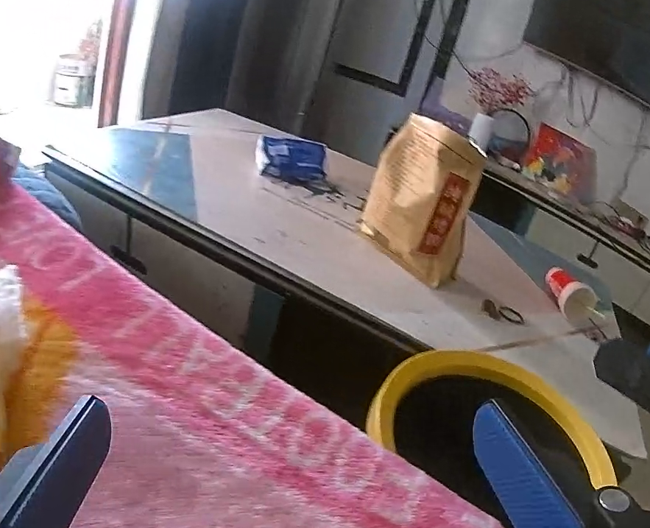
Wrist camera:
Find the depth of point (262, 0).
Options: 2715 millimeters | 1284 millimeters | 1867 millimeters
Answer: 1867 millimeters
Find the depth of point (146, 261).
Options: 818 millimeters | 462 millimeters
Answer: 818 millimeters
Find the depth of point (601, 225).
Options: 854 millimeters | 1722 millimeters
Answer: 1722 millimeters
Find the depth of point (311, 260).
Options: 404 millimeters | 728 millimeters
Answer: 728 millimeters
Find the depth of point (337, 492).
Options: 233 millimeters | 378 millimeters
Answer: 233 millimeters
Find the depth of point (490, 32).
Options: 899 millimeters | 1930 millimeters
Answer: 1930 millimeters
